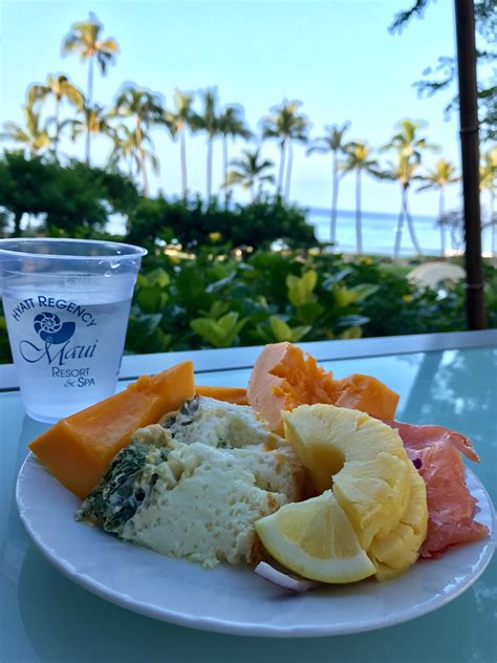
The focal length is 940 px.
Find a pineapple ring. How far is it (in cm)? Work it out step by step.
Pixel: (353, 465)
Endpoints: (304, 405), (400, 520)
Size in pixels = √((400 - 304)² + (520 - 405)²) = 150 px
Actual size ≈ 6.8 cm
Depth = focal length · actual size / size in pixels = 940 · 6.8 / 150 = 42.6 cm
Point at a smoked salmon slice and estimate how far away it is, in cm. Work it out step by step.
Pixel: (443, 485)
Endpoints: (429, 426), (457, 542)
Size in pixels = √((457 - 429)² + (542 - 426)²) = 119 px
Actual size ≈ 5.8 cm
Depth = focal length · actual size / size in pixels = 940 · 5.8 / 119 = 45.8 cm
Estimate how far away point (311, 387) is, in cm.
57.1
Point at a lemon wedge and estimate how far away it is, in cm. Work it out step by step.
Pixel: (316, 540)
Endpoints: (266, 516), (374, 571)
Size in pixels = √((374 - 266)² + (571 - 516)²) = 121 px
Actual size ≈ 5.1 cm
Depth = focal length · actual size / size in pixels = 940 · 5.1 / 121 = 39.6 cm
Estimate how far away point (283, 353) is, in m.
0.569
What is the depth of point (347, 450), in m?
0.431
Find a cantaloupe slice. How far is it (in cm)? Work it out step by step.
Pixel: (109, 427)
Endpoints: (48, 469), (191, 370)
Size in pixels = √((191 - 48)² + (469 - 370)²) = 174 px
Actual size ≈ 8.7 cm
Depth = focal length · actual size / size in pixels = 940 · 8.7 / 174 = 47.0 cm
